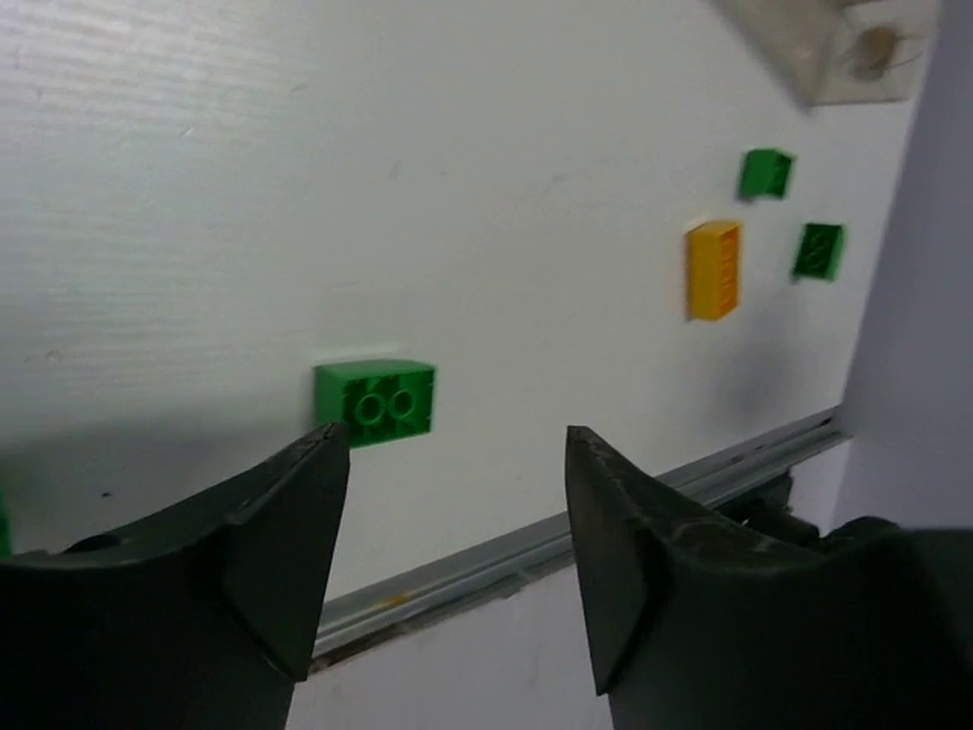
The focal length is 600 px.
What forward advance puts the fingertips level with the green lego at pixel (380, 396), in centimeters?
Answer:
about 6.9cm
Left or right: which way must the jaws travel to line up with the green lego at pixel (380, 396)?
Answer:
left
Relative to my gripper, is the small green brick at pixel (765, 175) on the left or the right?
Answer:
right
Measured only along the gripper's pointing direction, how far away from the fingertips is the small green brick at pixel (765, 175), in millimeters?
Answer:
about 292mm
